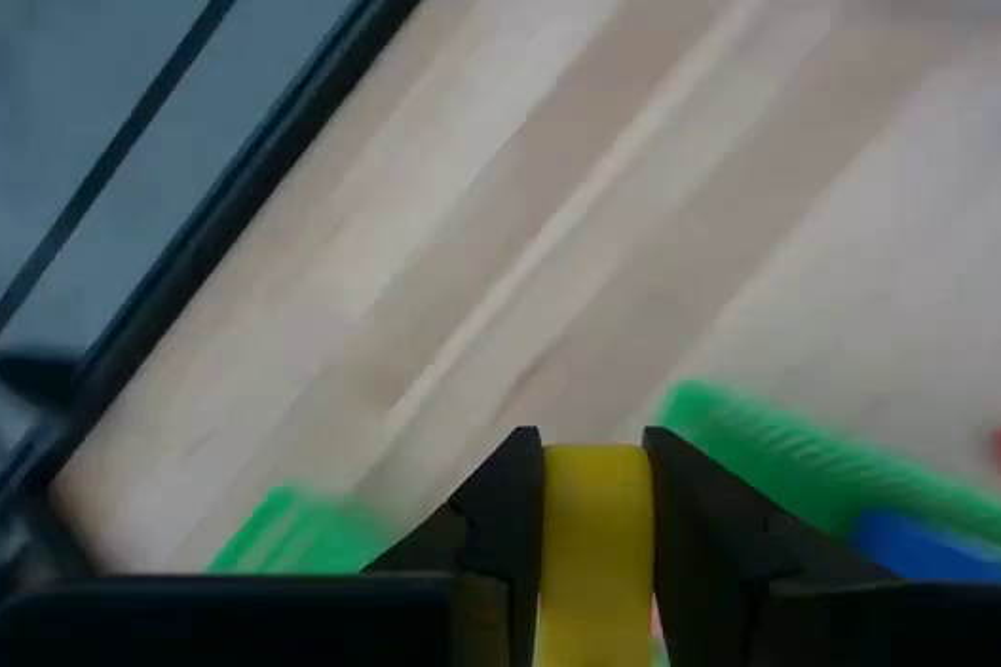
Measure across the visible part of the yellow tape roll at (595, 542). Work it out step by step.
Real size ≈ 1.6 cm
Edge pixels: (542, 563), (652, 565)
Apparent size = √((652 - 542)² + (565 - 563)²) = 110 px
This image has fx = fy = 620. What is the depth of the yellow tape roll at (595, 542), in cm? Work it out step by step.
Depth = focal length × real size / apparent size = 620 × 1.6 / 110 = 9.0 cm
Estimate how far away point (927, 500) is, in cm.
24.7
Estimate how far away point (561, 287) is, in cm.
30.3
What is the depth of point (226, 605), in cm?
3.5
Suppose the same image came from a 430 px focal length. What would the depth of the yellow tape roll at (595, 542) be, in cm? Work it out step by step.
Depth = focal length × real size / apparent size = 430 × 1.6 / 110 = 6.3 cm
